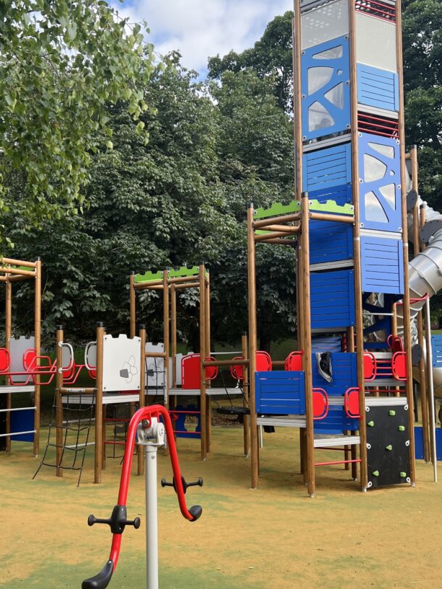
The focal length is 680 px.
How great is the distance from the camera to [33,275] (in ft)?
37.8

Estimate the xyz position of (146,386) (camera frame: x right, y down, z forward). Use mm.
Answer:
(-1396, 1734, 12842)

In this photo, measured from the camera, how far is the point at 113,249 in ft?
52.0

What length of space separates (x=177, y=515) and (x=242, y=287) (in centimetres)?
1098

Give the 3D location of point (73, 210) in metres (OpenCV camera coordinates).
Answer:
(-1.77, -1.02, 8.19)

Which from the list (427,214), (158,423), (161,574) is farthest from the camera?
(427,214)

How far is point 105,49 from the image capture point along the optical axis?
20.5 feet

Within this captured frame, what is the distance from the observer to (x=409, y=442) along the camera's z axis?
841 centimetres

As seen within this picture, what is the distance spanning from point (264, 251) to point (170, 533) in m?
11.6

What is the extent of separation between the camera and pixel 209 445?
37.2 feet

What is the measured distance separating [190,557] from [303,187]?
5.40 metres

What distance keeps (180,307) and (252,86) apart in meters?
11.8

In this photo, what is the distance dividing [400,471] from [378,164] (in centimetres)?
390

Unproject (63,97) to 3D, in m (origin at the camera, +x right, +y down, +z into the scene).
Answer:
(-1.72, -2.16, 7.41)

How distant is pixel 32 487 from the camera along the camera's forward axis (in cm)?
859

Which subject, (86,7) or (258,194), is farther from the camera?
(258,194)

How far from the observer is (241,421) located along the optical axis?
1701 centimetres

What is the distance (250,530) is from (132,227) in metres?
10.9

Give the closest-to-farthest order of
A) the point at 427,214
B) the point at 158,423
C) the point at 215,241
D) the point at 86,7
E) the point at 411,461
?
the point at 158,423
the point at 86,7
the point at 411,461
the point at 427,214
the point at 215,241

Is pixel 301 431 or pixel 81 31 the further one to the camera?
pixel 301 431

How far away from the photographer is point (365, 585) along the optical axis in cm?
468

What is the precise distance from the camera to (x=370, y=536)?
19.8 ft

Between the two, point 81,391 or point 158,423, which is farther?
point 81,391
